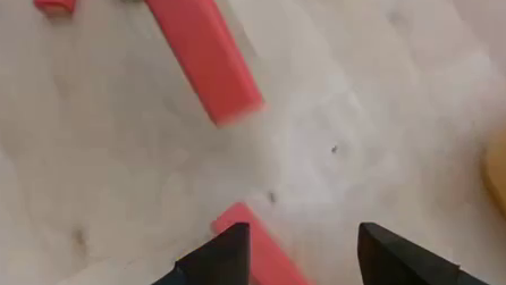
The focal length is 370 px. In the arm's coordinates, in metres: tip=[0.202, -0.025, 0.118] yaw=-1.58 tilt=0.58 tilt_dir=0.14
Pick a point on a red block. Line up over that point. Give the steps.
Red block: at (264, 261)
Going straight down, the gripper lands at: (309, 244)
Error right in the picture ≈ -0.026 m
Error up in the picture ≈ -0.010 m
Picture right, in the arm's axes = (cos(yaw), sin(yaw)) = (cos(-1.58), sin(-1.58)) = (-0.009, -1.000)
Picture up, in the arm's axes = (-sin(yaw), cos(yaw)) = (1.000, -0.009)
Move = error right × picture right + error up × picture up = -0.026 × (-0.009, -1.000) + (-0.010) × (1.000, -0.009) = (-0.010, 0.026) m
New position = tip + move = (0.202, -0.025) + (-0.010, 0.026) = (0.192, 0.001) m
Distance to move = √((-0.010)² + 0.026²) = 0.028 m
Lined up to begin with (within 0.02 m)? 0.028 ≥ 0.02, so no
